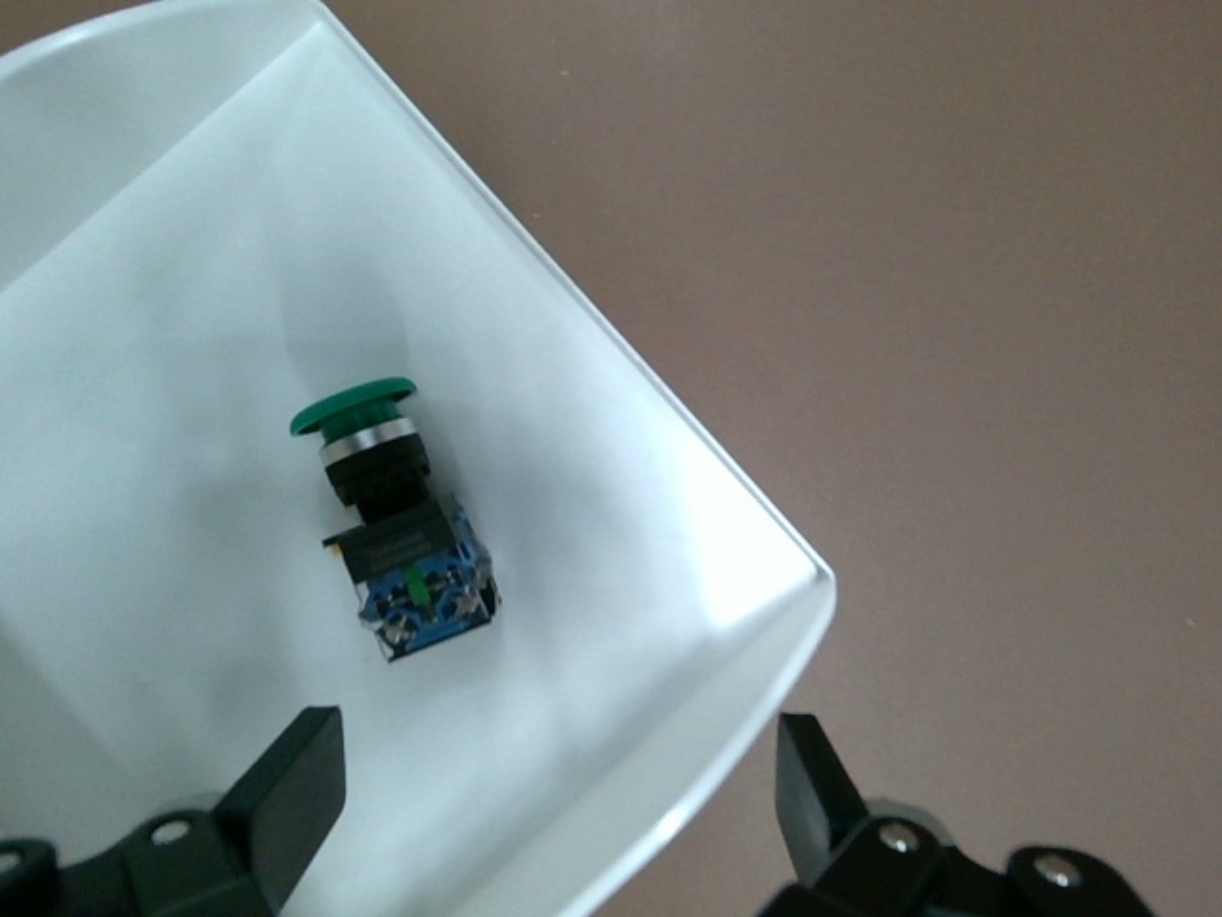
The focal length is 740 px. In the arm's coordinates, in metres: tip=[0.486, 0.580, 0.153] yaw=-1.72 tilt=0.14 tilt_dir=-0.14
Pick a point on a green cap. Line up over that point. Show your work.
Green cap: at (346, 411)
Spot straight below the gripper: (582, 643)
Offset right in the picture ≈ -0.065 m
Offset up in the picture ≈ 0.077 m
Picture right, in the arm's axes = (cos(yaw), sin(yaw)) = (cos(-1.72), sin(-1.72)) = (-0.149, -0.989)
Picture up, in the arm's axes = (-sin(yaw), cos(yaw)) = (0.989, -0.149)
Move = offset right × picture right + offset up × picture up = -0.065 × (-0.149, -0.989) + 0.077 × (0.989, -0.149) = (0.086, 0.053) m
Goal = tip + move = (0.486, 0.580) + (0.086, 0.053) = (0.572, 0.633) m
Length of the move = √(0.086² + 0.053²) = 0.101 m
Lined up to begin with (within 0.02 m)? 0.101 ≥ 0.02, so no
